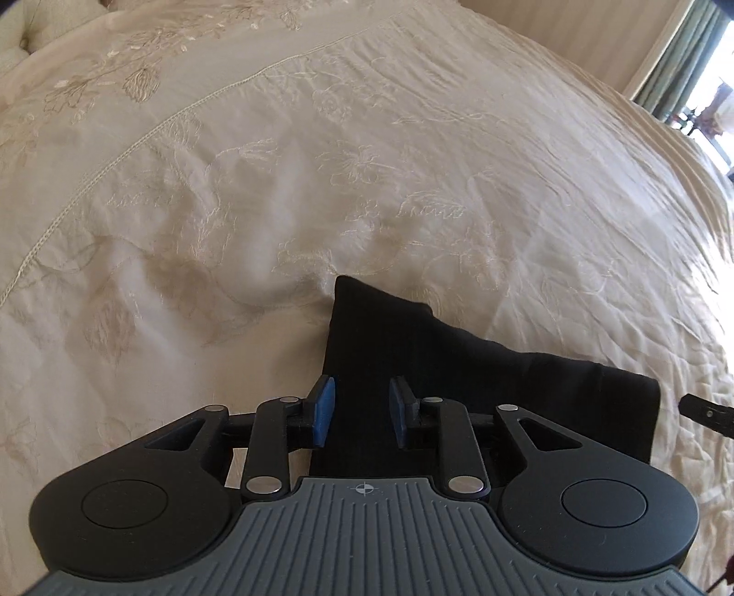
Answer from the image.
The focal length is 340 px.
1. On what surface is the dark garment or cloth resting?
It is resting on a bed covered with a cream embroidered bedspread.
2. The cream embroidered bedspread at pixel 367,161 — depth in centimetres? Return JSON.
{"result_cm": 34.0}
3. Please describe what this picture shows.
The picture shows a black robotic gripper positioned over a folded piece of black fabric lying on a light-coloured, embroidered cover, with a curtain and a bright window in the upper right corner.
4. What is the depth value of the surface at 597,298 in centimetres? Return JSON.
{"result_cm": 32.5}
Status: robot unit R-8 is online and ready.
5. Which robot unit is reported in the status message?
The status message reports robot unit R-8.
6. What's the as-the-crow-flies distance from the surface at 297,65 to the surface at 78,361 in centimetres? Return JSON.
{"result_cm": 42.8}
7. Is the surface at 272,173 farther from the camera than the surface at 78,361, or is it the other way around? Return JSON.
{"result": "surface at 272,173"}
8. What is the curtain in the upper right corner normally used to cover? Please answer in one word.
Window
